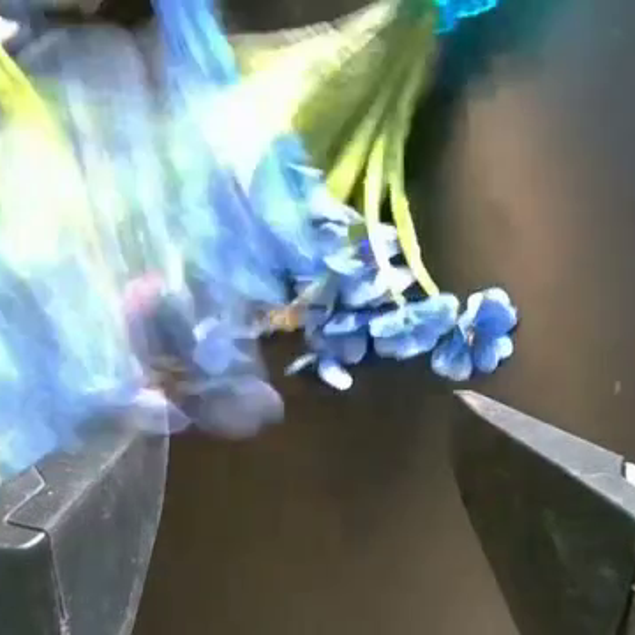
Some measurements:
Planning a pinch grasp: is the blue flower seen at (477, 344) narrower than the 5 centimetres finger gap?

yep

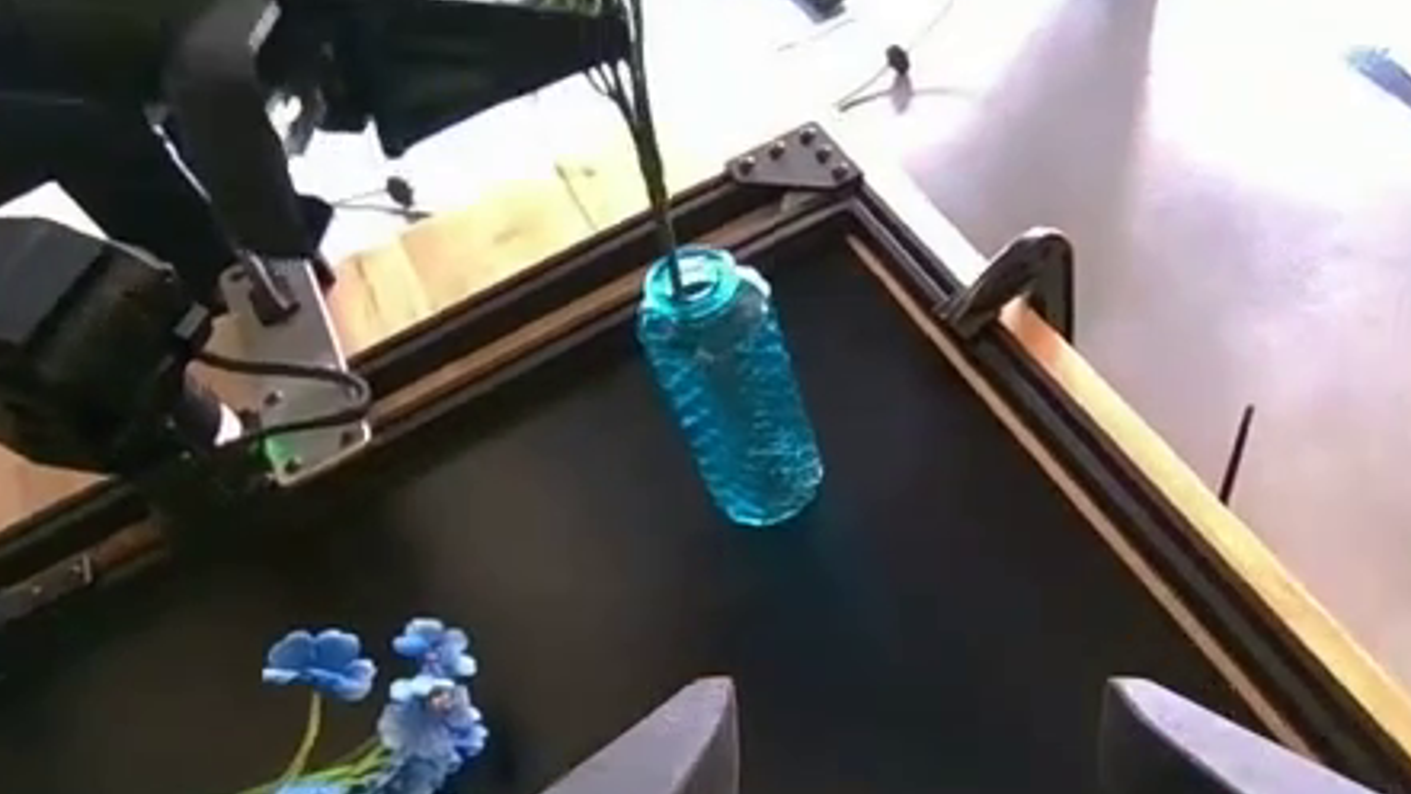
Planning a pinch grasp: is the blue vase narrower than the 3 centimetres finger gap?

nope

